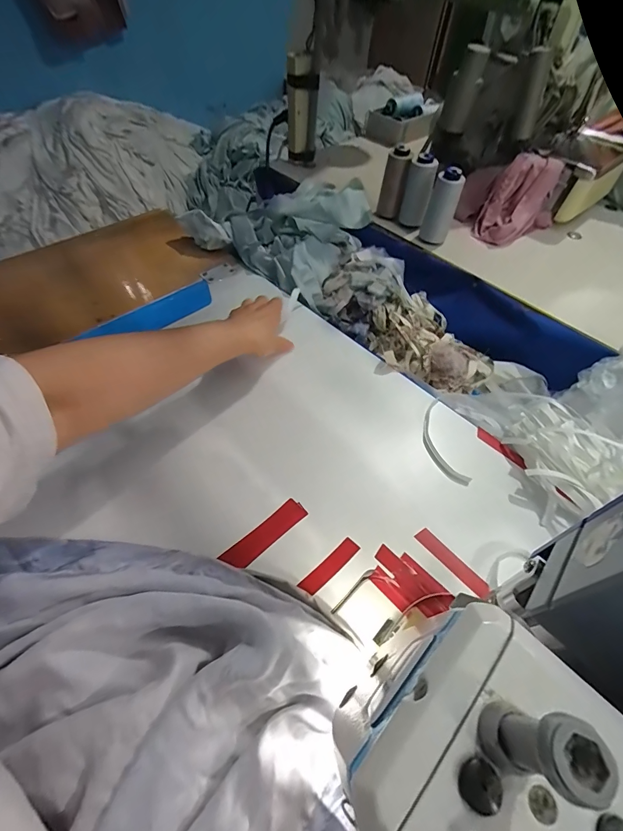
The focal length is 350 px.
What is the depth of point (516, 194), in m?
0.600
